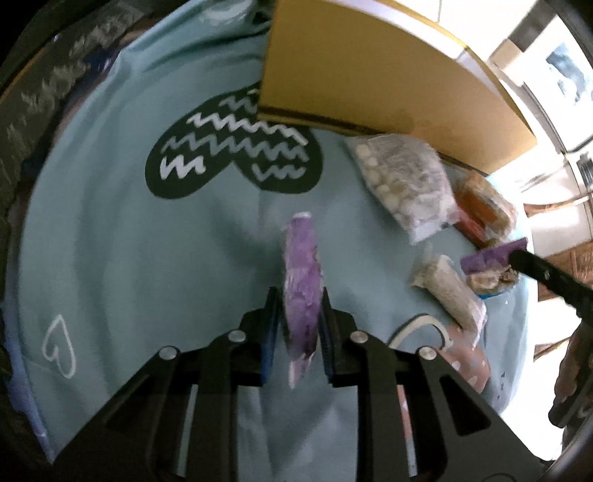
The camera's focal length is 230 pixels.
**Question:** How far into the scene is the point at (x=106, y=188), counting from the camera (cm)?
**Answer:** Depth: 12.9 centimetres.

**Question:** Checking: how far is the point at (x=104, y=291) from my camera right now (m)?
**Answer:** The camera is 0.109 metres from the point at (x=104, y=291).

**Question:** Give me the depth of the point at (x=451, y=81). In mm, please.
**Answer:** Looks like 112 millimetres.

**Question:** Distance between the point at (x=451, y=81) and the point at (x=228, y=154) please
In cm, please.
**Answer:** Roughly 18.5 centimetres in a straight line.

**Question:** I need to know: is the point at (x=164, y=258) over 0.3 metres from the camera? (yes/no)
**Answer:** No.

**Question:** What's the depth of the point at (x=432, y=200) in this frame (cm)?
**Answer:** Around 13.8 centimetres.

